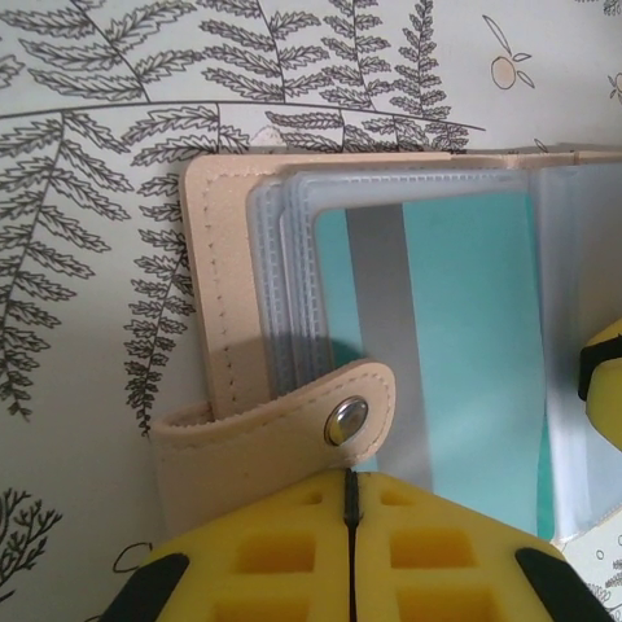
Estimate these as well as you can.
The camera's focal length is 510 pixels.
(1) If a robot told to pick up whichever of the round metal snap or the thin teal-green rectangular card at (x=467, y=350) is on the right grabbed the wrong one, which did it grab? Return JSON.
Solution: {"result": "the round metal snap"}
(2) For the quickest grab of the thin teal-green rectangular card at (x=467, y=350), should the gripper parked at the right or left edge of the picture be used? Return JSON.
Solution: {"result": "right"}
